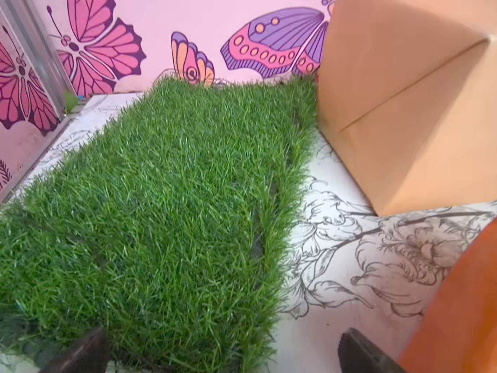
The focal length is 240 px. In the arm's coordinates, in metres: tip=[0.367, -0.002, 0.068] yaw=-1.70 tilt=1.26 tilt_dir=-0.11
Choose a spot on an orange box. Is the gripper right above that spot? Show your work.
Orange box: at (445, 85)
Where the gripper would land: (228, 366)
Error right in the image ≈ 0.131 m
Error up in the image ≈ 0.110 m
Image right, in the arm's axes = (cos(yaw), sin(yaw)) = (cos(-1.70), sin(-1.70)) = (-0.129, -0.992)
Image up, in the arm's axes = (-sin(yaw), cos(yaw)) = (0.992, -0.129)
Move = error right · image right + error up · image up = 0.131 · (-0.129, -0.992) + 0.110 · (0.992, -0.129) = (0.092, -0.144) m
New position = tip + move = (0.367, -0.002) + (0.092, -0.144) = (0.459, -0.146) m
Distance to move = √(0.092² + (-0.144)²) = 0.171 m
Lined up (within 0.02 m)? 0.171 ≥ 0.02, so no
